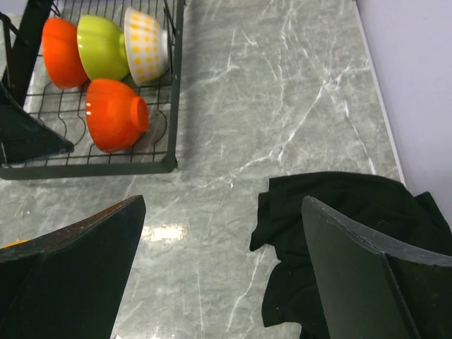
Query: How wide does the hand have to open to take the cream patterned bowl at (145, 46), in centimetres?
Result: Maybe 6.3 cm.
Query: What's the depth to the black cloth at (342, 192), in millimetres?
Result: I'd estimate 398 mm.
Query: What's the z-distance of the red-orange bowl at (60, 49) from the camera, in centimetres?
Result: Maybe 42.0 cm.
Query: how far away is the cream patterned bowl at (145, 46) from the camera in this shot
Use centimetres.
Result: I'd say 41.1 cm.
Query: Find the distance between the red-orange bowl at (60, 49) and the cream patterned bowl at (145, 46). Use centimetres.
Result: Looks like 13.4 cm.
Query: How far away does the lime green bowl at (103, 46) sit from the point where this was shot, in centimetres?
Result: Around 42.2 cm.
